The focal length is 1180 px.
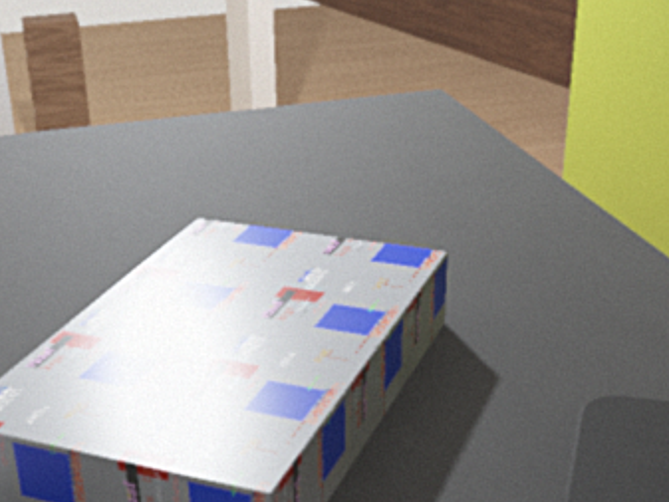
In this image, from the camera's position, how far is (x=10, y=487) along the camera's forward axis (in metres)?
0.62

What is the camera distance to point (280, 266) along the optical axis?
0.80 m

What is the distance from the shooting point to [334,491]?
0.65 m

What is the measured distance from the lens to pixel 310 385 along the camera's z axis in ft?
2.13

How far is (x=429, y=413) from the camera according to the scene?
726mm

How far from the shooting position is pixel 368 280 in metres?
0.78

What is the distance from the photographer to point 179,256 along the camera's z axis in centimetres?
81.4

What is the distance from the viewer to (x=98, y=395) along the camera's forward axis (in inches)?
25.25
